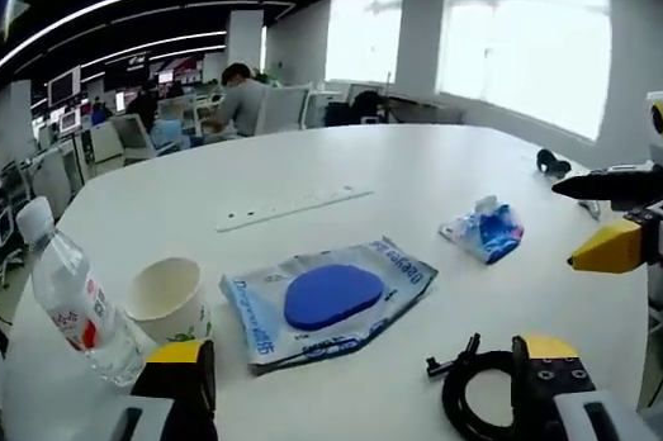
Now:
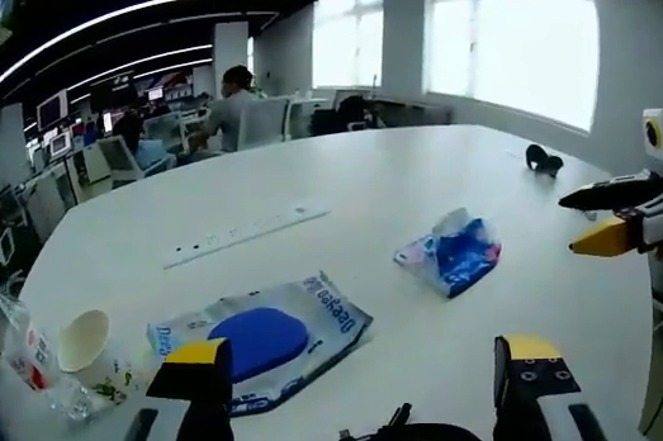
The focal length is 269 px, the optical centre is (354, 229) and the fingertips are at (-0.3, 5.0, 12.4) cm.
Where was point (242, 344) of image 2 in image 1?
[325, 294]
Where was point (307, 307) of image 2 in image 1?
[378, 264]
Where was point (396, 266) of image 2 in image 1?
[441, 238]
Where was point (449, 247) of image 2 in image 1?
[485, 224]
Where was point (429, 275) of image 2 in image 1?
[471, 245]
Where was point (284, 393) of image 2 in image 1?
[372, 332]
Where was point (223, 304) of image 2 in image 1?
[298, 261]
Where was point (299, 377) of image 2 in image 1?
[383, 318]
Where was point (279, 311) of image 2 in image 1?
[354, 266]
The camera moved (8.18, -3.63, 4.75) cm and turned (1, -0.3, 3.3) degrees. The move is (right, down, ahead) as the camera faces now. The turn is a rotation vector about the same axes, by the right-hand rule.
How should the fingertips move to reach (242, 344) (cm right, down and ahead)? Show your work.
Same point in image 1: (325, 294)
Lens distortion: too large to triangulate
Depth by eye: about 22.3 cm
Right of the camera: about -10.6 cm
Down from the camera: about 10.9 cm
From the fingertips = (right, down, depth) - fingertips = (-10.6, 10.9, 22.3) - (-0.3, 5.0, 12.4) = (-10.3, 5.9, 9.9) cm
Between the fingers? no
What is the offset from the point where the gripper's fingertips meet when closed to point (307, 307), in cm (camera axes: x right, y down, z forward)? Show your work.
Same point in image 1: (378, 264)
Lens distortion: small
Corrected for the turn = (378, 264) rotated by (-1, 0.3, -3.3) degrees = (382, 267)
Disparity in x = 382 - 307 = 75 px
Pixels from centre = 382 - 354 = 28 px
Depth = (focal length * move right - pixels from centre * move ahead) / disparity = (269 * 8.18 - 28 * 4.75) / 75 = (2200.42 - 133) / 75 = 2067.42 / 75 = 27.6 cm
Right of the camera: about -5.0 cm
Down from the camera: about 8.4 cm
From the fingertips = (right, down, depth) - fingertips = (-5.0, 8.4, 27.6) - (-0.3, 5.0, 12.4) = (-4.7, 3.4, 15.2) cm
Between the fingers? no
